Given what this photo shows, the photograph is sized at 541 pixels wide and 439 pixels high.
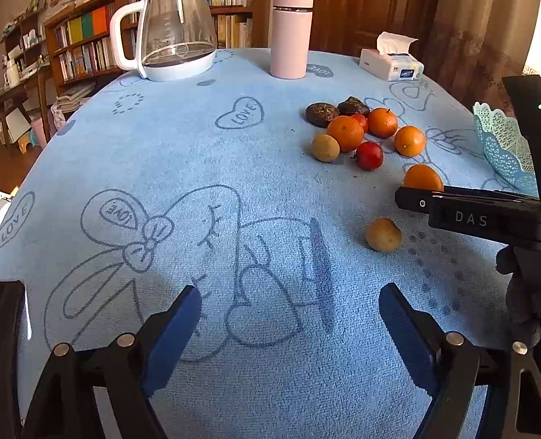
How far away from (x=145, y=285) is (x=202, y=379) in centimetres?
7.1

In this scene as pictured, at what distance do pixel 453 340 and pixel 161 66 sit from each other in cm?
49.4

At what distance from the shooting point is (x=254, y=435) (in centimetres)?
9.8

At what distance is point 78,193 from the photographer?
200 mm

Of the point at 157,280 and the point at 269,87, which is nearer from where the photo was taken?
the point at 157,280

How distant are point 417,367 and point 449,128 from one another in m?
0.40

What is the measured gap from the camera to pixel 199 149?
0.812 feet

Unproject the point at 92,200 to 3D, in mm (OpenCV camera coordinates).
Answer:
(-169, -17, 197)

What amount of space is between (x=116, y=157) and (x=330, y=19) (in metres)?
1.30

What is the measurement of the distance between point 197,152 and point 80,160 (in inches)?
5.92

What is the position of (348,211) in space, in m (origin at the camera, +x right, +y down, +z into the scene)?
(0.064, -0.007, 0.202)

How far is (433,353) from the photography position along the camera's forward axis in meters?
0.06

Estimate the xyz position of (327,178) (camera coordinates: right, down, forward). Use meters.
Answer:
(0.051, -0.038, 0.227)

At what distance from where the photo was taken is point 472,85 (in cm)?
67.7

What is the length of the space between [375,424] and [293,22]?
467 millimetres

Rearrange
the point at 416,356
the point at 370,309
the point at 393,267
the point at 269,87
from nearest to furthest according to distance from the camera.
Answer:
the point at 416,356, the point at 370,309, the point at 393,267, the point at 269,87

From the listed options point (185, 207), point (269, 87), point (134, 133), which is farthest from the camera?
point (269, 87)

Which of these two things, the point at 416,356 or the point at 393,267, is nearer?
the point at 416,356

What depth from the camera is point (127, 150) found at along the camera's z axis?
24.3 centimetres

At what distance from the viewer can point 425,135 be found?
0.962ft

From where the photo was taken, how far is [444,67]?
2.397 ft

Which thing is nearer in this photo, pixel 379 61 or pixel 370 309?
pixel 370 309

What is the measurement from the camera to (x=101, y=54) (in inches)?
42.72
